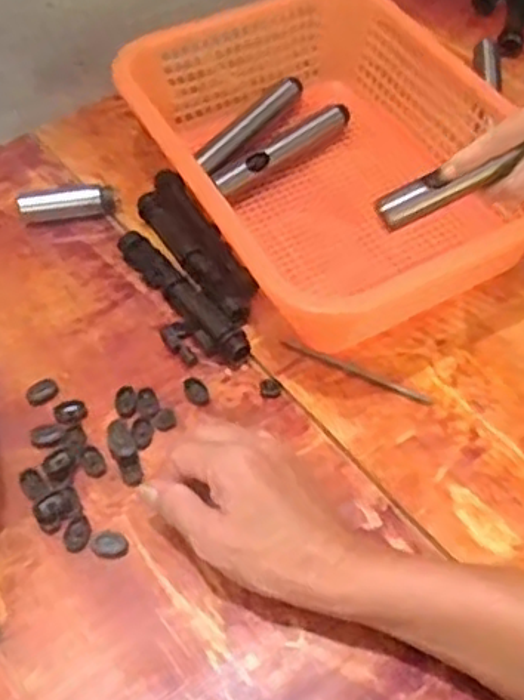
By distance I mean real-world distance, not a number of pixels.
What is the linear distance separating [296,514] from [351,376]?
0.15 meters

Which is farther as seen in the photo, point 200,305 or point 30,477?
point 200,305

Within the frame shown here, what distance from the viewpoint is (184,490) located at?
1.619ft

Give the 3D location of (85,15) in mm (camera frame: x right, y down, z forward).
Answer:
(-154, -292, 724)

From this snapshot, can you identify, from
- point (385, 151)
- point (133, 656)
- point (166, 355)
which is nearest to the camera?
point (133, 656)

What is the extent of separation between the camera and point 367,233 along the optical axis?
66.6 cm

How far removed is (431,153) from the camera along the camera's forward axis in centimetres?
69.0

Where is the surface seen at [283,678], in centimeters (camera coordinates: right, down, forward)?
(1.2, 18.3, 47.0)

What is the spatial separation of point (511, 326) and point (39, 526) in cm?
35.8

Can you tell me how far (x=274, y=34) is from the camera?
74.1 cm

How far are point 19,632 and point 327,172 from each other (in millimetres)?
437

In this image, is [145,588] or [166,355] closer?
[145,588]

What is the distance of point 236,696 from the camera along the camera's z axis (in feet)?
1.53

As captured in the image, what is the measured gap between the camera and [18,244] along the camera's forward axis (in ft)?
2.21

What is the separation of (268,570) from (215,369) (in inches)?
7.14

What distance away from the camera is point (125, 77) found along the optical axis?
658 millimetres

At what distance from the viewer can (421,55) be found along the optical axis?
677 mm

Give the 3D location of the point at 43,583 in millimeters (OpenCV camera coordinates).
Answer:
(-130, 139, 507)

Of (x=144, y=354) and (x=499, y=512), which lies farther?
(x=144, y=354)

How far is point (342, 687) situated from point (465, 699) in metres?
0.07

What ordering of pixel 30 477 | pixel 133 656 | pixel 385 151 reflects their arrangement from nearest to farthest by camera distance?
pixel 133 656 < pixel 30 477 < pixel 385 151

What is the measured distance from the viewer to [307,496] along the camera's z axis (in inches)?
19.03

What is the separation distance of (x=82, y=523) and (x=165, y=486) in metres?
0.07
